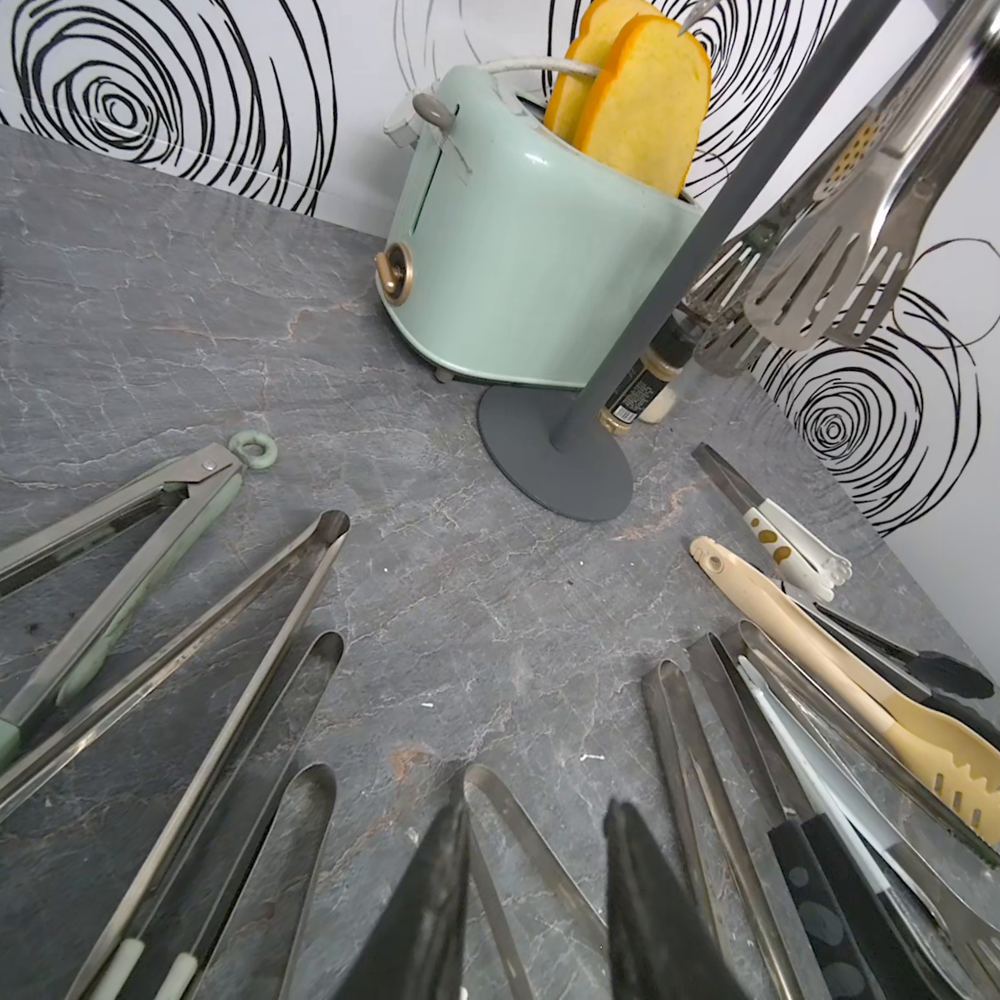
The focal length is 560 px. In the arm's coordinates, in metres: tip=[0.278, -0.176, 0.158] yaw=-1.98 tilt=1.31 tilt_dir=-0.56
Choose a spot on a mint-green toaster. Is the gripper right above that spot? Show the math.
Mint-green toaster: pixel (524, 258)
Spot straight below the gripper: (307, 968)
Gap right in the picture ≈ 0.019 m
Gap up in the picture ≈ 0.332 m
Picture right, in the arm's axes = (cos(yaw), sin(yaw)) = (cos(-1.98), sin(-1.98)) = (-0.398, -0.917)
Picture up, in the arm's axes = (-sin(yaw), cos(yaw)) = (0.917, -0.398)
Move = gap right * picture right + gap up * picture up = 0.019 * (-0.398, -0.917) + 0.332 * (0.917, -0.398) = (0.297, -0.150) m
Target = tip + move = (0.278, -0.176) + (0.297, -0.150) = (0.575, -0.326) m
Length of the move = sqrt(0.297^2 + (-0.150)^2) = 0.333 m
Lined up (within 0.02 m)? 0.333 >= 0.02, so no
